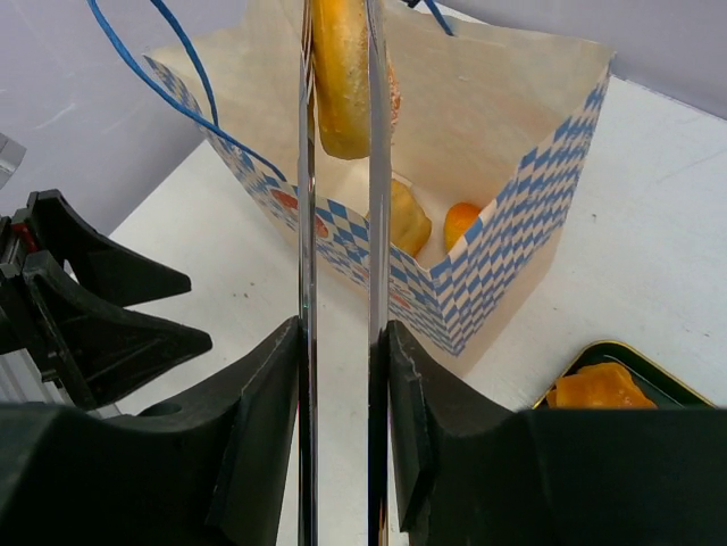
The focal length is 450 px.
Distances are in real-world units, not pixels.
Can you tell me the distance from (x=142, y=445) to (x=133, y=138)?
0.710 meters

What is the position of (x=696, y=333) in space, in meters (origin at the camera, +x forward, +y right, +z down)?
(0.408, 0.309, 0.050)

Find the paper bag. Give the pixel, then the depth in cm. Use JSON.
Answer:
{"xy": [523, 193], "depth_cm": 24.6}

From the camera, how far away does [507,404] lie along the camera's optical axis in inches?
16.90

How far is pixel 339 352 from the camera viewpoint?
494 millimetres

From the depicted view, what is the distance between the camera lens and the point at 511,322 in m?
0.456

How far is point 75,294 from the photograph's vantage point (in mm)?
244

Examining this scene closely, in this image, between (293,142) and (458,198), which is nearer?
(293,142)

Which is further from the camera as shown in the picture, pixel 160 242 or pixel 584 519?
pixel 160 242

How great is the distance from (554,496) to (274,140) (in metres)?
0.418

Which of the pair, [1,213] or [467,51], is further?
[1,213]

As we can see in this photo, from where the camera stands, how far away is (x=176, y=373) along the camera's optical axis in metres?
0.541

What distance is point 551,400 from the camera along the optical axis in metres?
0.377

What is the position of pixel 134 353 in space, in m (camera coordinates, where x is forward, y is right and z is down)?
(0.279, -0.145, 0.046)

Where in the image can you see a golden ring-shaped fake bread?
[345,68]

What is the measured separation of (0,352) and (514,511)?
1.057ft

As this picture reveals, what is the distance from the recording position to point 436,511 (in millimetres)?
64

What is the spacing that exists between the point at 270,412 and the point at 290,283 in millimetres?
451

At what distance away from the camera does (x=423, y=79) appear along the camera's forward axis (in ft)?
1.121
